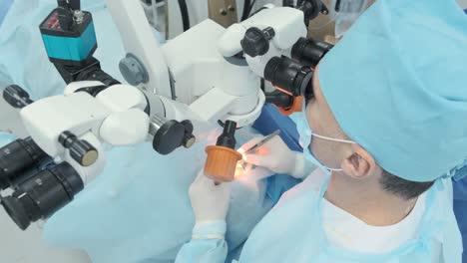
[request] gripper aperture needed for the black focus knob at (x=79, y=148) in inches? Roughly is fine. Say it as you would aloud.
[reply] One inch.
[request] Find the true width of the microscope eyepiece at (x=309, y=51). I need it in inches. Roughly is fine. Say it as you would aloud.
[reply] Two inches.
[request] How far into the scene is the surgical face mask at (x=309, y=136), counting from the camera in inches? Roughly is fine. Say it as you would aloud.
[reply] Forty-three inches.
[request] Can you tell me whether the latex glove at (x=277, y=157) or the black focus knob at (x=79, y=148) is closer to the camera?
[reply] The black focus knob.
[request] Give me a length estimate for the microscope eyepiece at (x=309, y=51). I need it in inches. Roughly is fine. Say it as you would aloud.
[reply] Three inches.
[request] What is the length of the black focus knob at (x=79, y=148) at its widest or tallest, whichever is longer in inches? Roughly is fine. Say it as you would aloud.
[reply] Two inches.
